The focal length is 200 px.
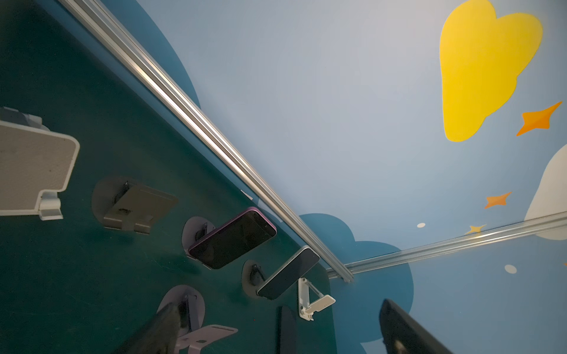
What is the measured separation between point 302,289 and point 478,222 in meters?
0.61

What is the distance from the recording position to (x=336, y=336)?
767mm

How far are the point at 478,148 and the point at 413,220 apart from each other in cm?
26.0

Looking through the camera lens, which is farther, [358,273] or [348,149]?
[358,273]

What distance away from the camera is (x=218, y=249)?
33.5cm

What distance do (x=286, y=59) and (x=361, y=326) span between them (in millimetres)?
842

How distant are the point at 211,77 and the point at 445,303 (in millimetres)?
911

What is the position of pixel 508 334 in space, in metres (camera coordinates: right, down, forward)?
(0.645, 0.360, 0.552)

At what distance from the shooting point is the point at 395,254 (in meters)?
0.79

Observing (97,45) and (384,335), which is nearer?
(384,335)

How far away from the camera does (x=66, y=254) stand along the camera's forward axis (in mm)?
231

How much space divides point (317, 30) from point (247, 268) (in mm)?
457

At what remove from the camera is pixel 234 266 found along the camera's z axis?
442 millimetres

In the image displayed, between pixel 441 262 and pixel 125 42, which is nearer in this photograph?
pixel 125 42

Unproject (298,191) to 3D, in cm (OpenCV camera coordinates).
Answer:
(5.3, -1.0, 57.0)

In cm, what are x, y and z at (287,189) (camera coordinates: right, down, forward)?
(2.3, -1.5, 56.6)

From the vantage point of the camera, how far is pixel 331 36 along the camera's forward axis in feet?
1.04

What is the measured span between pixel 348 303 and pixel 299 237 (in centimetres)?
35.2

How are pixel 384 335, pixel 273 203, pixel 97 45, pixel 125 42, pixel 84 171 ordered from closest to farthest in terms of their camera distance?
pixel 384 335, pixel 84 171, pixel 125 42, pixel 97 45, pixel 273 203

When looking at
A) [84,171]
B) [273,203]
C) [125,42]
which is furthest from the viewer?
[273,203]

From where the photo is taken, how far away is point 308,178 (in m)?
0.54

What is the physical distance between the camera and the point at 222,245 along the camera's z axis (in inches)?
13.01

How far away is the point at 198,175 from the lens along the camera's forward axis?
0.44m
